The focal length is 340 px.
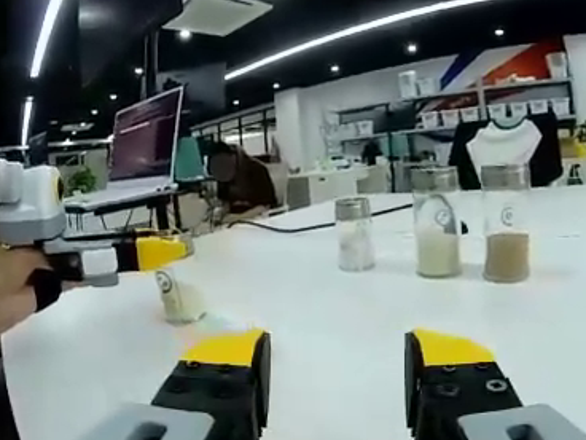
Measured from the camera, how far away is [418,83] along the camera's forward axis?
487.8cm

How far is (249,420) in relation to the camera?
0.235 ft

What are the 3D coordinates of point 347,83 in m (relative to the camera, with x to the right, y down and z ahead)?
(0.917, -2.347, 5.421)

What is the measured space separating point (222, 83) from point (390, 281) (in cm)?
193.2

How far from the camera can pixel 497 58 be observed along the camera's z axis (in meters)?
4.07

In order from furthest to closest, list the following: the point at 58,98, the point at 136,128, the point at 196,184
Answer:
the point at 58,98 > the point at 196,184 > the point at 136,128

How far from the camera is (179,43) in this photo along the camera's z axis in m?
3.92

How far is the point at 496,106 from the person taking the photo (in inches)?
159.93

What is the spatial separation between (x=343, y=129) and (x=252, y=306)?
17.834ft

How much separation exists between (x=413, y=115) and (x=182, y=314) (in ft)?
12.82

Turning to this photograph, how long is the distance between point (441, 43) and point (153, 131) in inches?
211.96

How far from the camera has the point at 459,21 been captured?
3.87 m

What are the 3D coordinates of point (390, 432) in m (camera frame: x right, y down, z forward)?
(0.047, 0.116, 0.149)

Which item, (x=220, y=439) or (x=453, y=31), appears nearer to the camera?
(x=220, y=439)

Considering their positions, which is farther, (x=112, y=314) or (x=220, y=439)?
(x=112, y=314)

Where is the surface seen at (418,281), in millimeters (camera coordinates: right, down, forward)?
(138, 72, 357)

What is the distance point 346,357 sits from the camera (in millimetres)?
233

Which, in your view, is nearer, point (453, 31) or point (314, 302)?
point (314, 302)

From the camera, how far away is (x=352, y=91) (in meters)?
5.41

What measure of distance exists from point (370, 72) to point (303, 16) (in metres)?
1.92

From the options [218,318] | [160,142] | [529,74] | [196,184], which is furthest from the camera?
[529,74]

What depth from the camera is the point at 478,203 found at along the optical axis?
776 mm

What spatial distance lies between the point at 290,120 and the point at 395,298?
5565 mm
